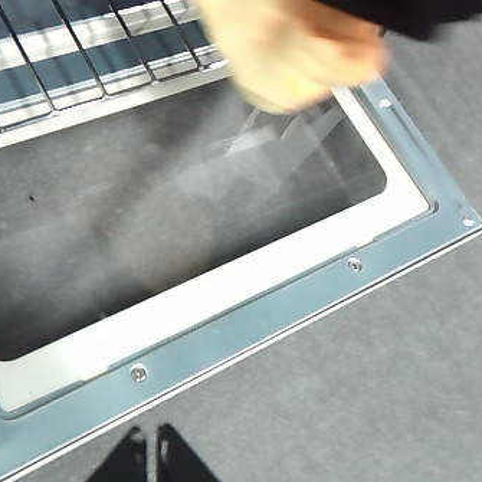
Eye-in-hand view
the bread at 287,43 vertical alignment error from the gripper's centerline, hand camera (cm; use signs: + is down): -7.2
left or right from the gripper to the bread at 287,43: right
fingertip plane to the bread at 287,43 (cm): 10.0
